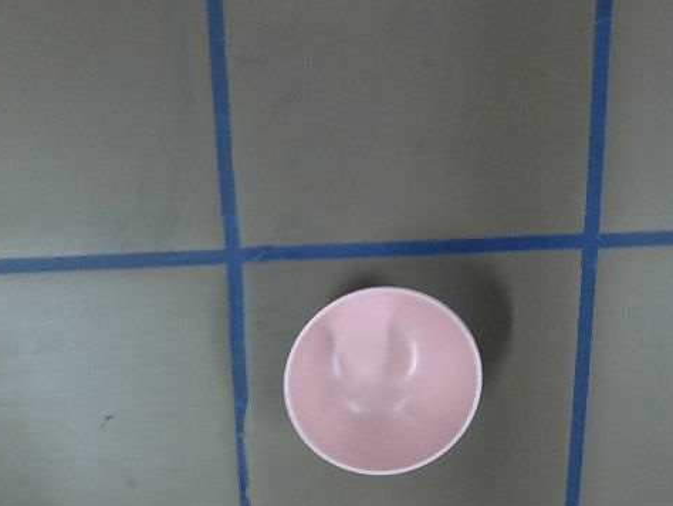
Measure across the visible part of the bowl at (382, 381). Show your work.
Real size ~ 12.1 cm
Opposite edges: (284, 381), (482, 381)
Size in pixels = 482 - 284 = 198 px
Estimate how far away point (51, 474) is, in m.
0.465
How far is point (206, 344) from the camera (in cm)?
44.5
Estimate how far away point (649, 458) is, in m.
0.472
